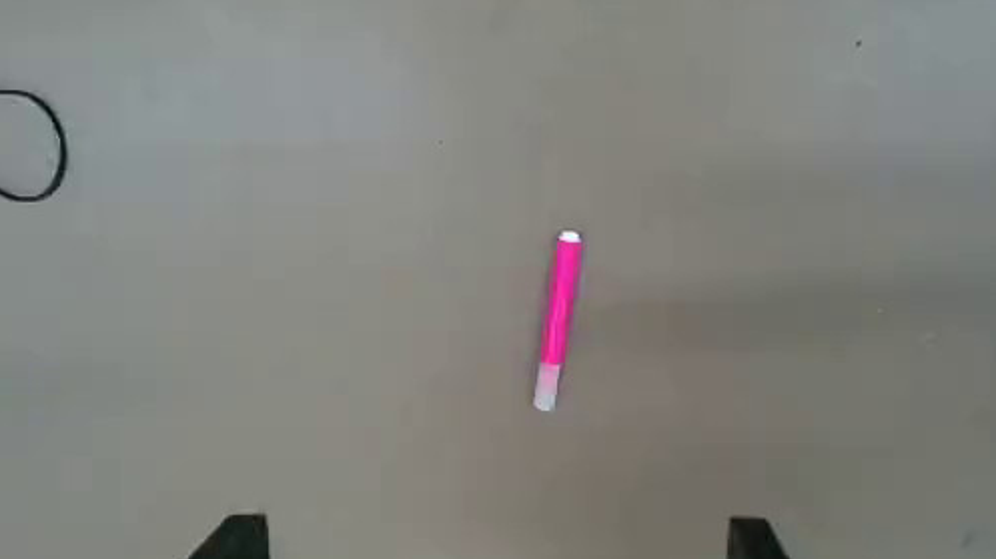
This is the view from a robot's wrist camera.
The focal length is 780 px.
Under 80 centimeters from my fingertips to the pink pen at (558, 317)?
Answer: Yes
